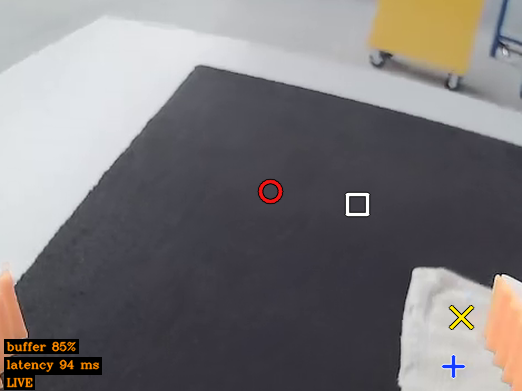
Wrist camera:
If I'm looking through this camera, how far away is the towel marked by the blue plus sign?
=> 406 mm
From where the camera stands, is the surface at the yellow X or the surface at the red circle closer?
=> the surface at the yellow X
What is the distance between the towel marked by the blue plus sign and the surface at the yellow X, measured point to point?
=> 65 mm
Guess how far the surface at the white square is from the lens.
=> 599 mm
